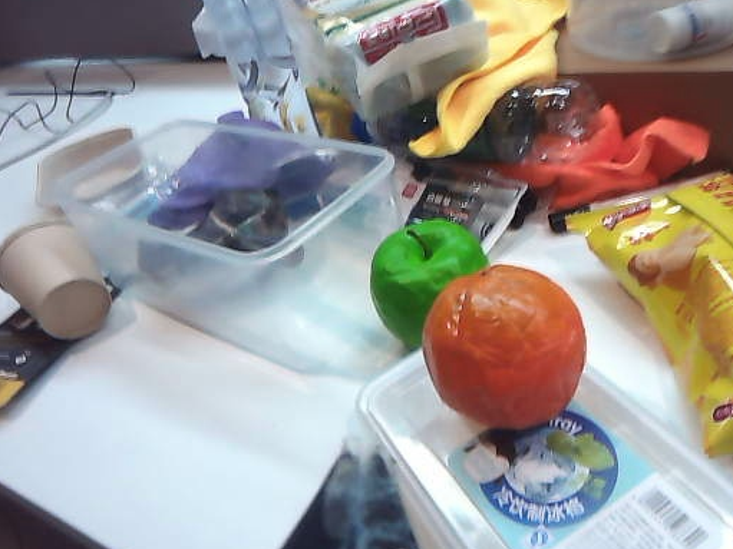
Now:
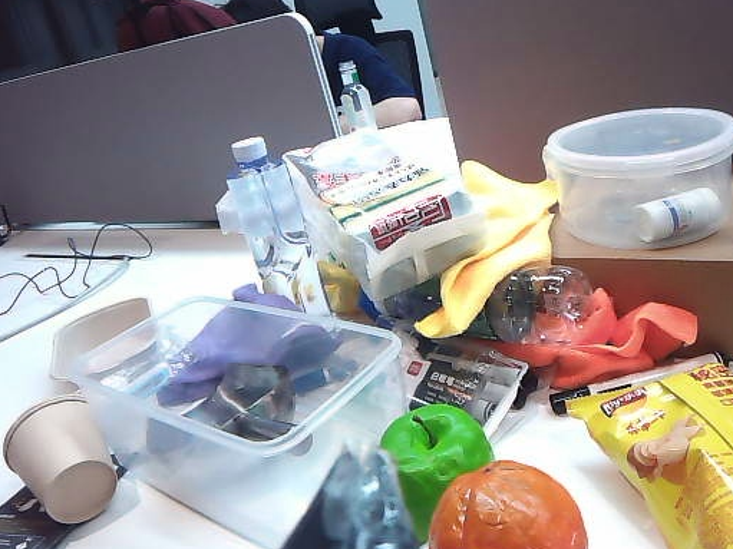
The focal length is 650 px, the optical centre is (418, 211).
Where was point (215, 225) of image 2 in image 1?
[197, 56]
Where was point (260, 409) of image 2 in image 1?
[251, 228]
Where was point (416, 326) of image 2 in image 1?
[411, 146]
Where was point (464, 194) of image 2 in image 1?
[462, 2]
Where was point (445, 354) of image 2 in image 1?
[441, 178]
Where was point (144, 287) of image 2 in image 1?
[127, 118]
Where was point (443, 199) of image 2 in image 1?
[440, 7]
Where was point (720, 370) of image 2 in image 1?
[731, 182]
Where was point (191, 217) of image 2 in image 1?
[172, 51]
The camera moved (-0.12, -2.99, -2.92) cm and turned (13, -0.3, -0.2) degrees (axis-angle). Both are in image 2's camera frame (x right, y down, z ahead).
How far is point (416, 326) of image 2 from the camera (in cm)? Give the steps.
Match in image 1: (411, 146)
Lens distortion: small
With the camera's turn undone = (411, 146) rotated by (-13, 0.3, 0.2) degrees = (414, 294)
Disparity in y = 294 - 326 = -32 px
Pixels from centre = 294 - 211 = 83 px
Depth = (focal length × move down - pixels from centre × move ahead) / disparity = (650 × (-2.99) - 83 × (-2.92)) / (-32) = (-1943.5 - (-242.36)) / (-32) = -1701.14 / (-32) = 53.2 cm
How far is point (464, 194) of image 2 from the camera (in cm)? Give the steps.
Match in image 1: (462, 2)
Lens distortion: small
With the camera's turn undone = (462, 2) rotated by (-13, 0.3, 0.2) degrees = (464, 156)
Disparity in y = 156 - 194 = -38 px
Pixels from centre = 156 - 211 = -55 px
Depth = (focal length × move down - pixels from centre × move ahead) / disparity = (650 × (-2.99) - (-55) × (-2.92)) / (-38) = (-1943.5 - 160.6) / (-38) = -2104.1 / (-38) = 55.4 cm
